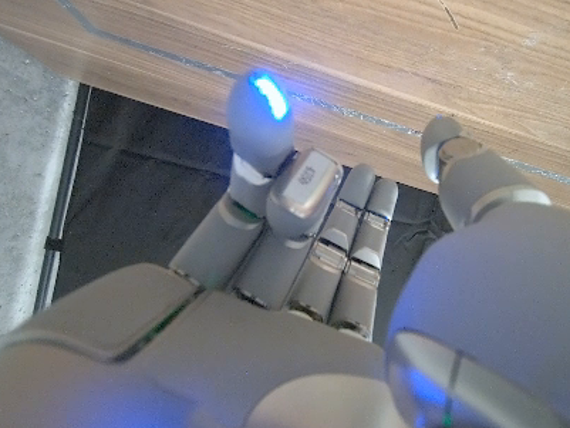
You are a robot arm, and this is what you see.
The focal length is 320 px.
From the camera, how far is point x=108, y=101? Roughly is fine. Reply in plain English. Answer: Looks like 73 cm.
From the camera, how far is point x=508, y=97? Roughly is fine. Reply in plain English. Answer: Looks like 27 cm.
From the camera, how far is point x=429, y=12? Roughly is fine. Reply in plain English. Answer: Looks like 21 cm.
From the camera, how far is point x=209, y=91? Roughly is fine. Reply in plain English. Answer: Looks like 50 cm.
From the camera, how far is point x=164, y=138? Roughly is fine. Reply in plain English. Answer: Looks like 72 cm.
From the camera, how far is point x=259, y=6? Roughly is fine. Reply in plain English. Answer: Looks like 28 cm.
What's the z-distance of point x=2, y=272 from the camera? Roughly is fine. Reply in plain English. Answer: Close to 68 cm.
